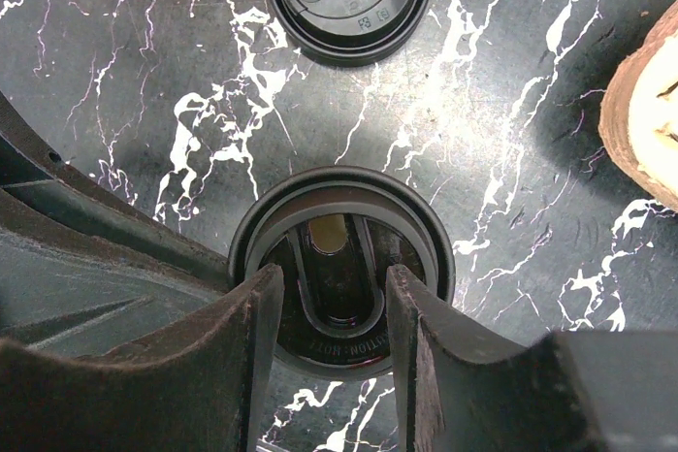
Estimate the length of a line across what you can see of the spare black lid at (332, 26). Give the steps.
Real size ≈ 7.1 cm
Endpoints: (283, 26), (416, 26)
Apparent size = 416 - 283 = 133 px
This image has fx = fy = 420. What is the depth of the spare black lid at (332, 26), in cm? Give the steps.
Distance = focal length × real size / apparent size = 420 × 7.1 / 133 = 22.4 cm
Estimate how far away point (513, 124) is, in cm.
25.6
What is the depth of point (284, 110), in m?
0.261
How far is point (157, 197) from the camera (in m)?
0.277
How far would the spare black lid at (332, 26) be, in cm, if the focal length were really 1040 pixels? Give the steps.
Distance = focal length × real size / apparent size = 1040 × 7.1 / 133 = 55.5 cm
